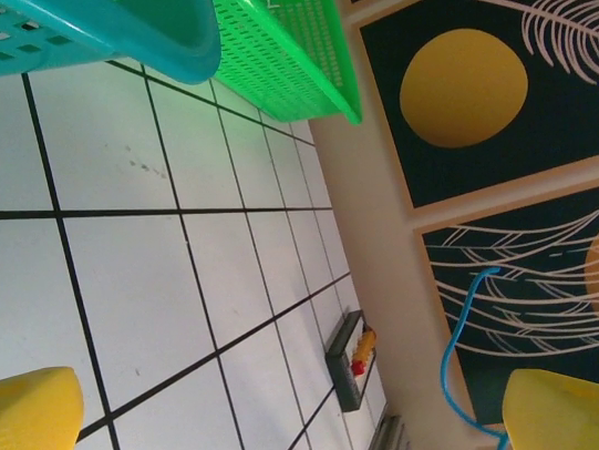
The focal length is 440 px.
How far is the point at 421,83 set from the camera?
0.692 meters

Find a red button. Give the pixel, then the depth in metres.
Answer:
[357,366], 0.494 metres

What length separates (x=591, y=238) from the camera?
24.44 inches

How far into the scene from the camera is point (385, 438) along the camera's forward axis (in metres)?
0.604

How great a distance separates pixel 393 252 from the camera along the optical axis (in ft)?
2.324

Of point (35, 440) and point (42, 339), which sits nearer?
point (35, 440)

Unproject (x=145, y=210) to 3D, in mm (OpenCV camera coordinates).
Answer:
(-95, -9, 267)

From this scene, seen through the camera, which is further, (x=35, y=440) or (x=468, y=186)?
(x=468, y=186)

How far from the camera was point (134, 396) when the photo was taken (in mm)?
219

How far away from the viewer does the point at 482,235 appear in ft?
2.191

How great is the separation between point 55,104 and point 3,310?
0.365 feet

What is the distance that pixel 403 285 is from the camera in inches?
27.73

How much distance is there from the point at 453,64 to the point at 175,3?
0.602 meters

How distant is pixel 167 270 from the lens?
270 millimetres

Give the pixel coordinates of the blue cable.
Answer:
[444, 370]

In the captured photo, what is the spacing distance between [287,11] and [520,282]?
1.661 ft

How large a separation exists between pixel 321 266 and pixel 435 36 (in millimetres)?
411

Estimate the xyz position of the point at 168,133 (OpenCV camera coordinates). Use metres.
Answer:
(-0.094, -0.066, 0.313)

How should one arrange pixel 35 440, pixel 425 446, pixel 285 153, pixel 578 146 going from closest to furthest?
pixel 35 440, pixel 285 153, pixel 578 146, pixel 425 446
